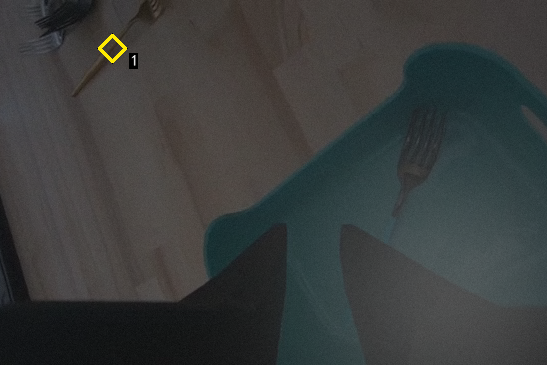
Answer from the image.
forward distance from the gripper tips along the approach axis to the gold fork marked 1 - 32 cm
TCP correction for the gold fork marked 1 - Left: 22 cm / up: 8 cm
